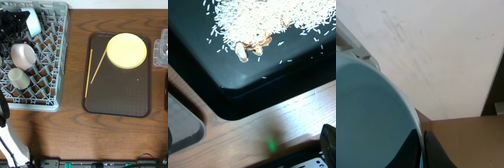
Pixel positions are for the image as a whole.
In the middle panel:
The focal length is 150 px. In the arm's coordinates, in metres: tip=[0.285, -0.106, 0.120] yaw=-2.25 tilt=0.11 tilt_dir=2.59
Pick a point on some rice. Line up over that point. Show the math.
Rice: pixel (282, 18)
Where the gripper would land: (241, 60)
Offset right in the image ≈ 0.047 m
Offset up in the image ≈ 0.053 m
Image right, in the arm's axes = (cos(yaw), sin(yaw)) = (cos(-2.25), sin(-2.25)) = (-0.628, -0.778)
Image up, in the arm's axes = (-sin(yaw), cos(yaw)) = (0.778, -0.628)
Move = offset right × image right + offset up × image up = 0.047 × (-0.628, -0.778) + 0.053 × (0.778, -0.628) = (0.012, -0.070) m
Target = tip + move = (0.285, -0.106) + (0.012, -0.070) = (0.297, -0.176) m
Distance to move = √(0.012² + (-0.070)²) = 0.071 m
Lined up before moving (within 0.02 m)? 0.071 ≥ 0.02, so no
